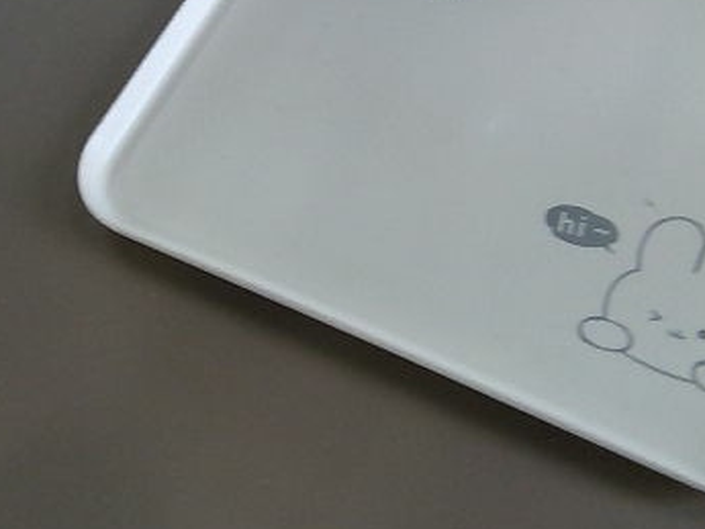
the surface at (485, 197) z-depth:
15.0 inches
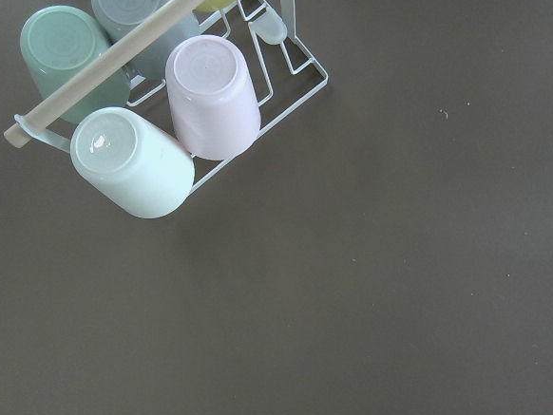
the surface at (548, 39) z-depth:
18.0 inches
